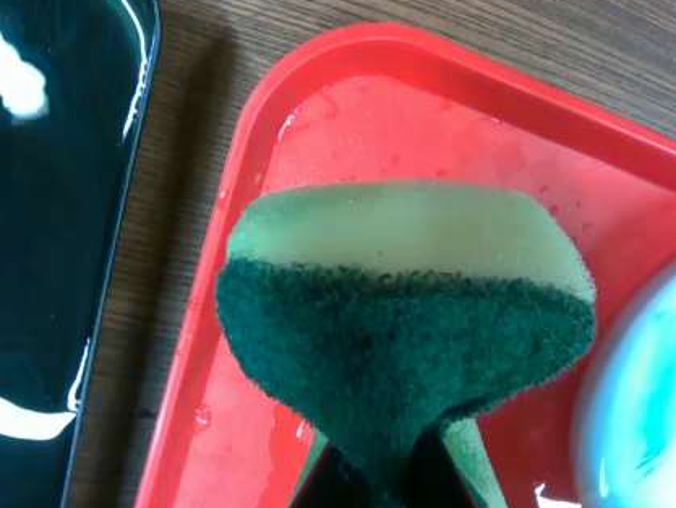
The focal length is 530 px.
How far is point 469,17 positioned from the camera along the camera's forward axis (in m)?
0.18

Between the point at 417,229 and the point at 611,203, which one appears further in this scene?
the point at 611,203

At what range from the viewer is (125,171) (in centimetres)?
17.2

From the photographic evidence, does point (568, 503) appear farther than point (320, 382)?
Yes

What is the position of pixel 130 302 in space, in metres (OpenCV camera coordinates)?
(-0.070, 0.017, 0.186)

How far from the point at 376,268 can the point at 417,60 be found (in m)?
0.13

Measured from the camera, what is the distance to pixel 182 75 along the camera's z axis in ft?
0.56

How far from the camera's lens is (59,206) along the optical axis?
0.570 ft

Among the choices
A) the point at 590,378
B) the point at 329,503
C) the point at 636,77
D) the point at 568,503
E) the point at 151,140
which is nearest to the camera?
the point at 329,503

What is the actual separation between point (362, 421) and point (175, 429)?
14.0 centimetres

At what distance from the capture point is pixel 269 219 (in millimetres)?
76

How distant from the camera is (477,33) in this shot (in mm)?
183

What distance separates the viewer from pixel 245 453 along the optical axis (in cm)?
20.8

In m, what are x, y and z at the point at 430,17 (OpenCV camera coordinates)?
(0.032, -0.081, 0.179)

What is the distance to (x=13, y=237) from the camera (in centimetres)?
17.4

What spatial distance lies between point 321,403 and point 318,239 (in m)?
0.02

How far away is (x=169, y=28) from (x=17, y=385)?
0.13 m

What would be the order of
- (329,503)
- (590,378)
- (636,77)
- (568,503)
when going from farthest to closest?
(568,503), (590,378), (636,77), (329,503)

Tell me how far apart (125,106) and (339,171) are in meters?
0.07

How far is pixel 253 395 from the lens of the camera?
0.662 ft

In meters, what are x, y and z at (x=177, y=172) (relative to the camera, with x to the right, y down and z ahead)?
(-0.052, -0.027, 0.178)

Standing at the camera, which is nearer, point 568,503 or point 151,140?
point 151,140

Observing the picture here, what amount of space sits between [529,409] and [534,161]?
109 mm
